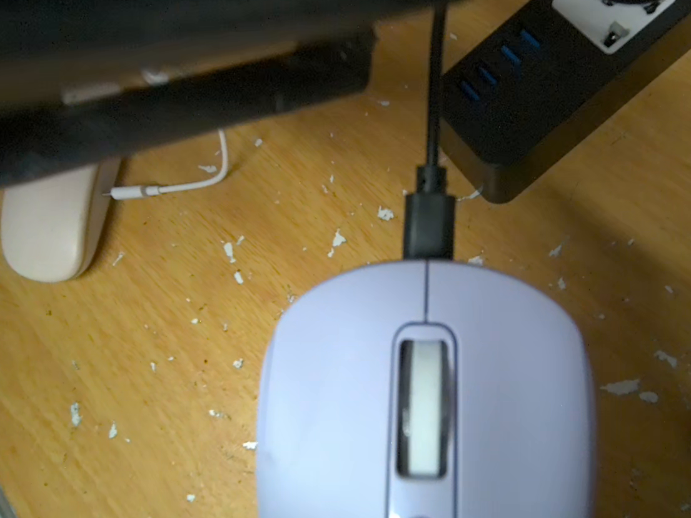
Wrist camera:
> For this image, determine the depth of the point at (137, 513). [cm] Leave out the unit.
20.4
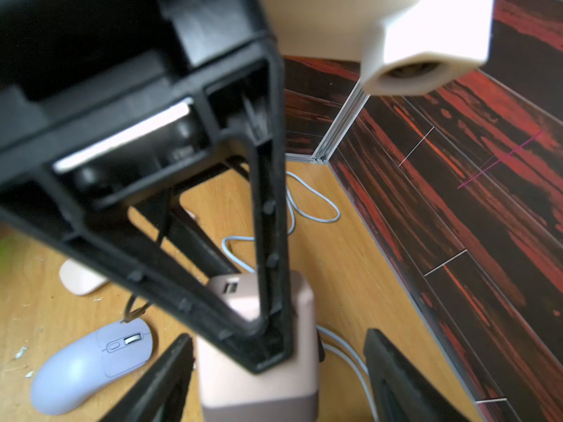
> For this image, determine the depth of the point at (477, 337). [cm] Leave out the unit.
47.3
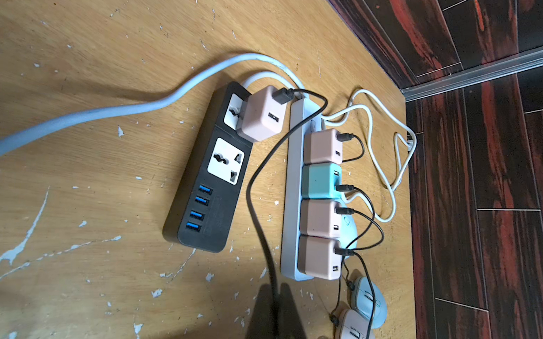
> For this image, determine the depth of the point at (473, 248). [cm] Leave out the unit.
61.9
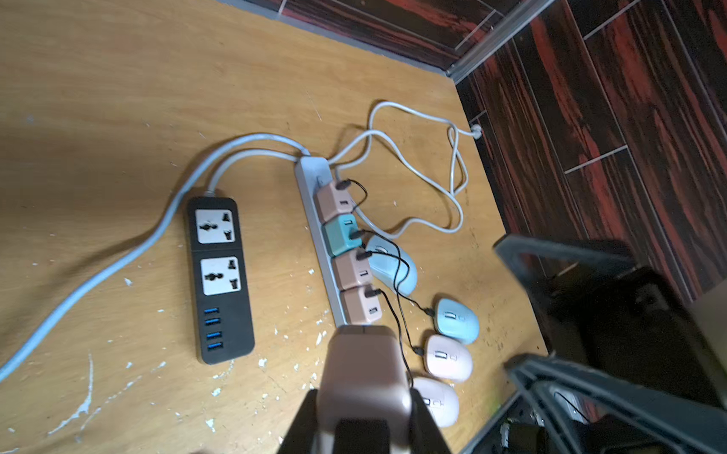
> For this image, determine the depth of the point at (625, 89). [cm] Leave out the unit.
58.3
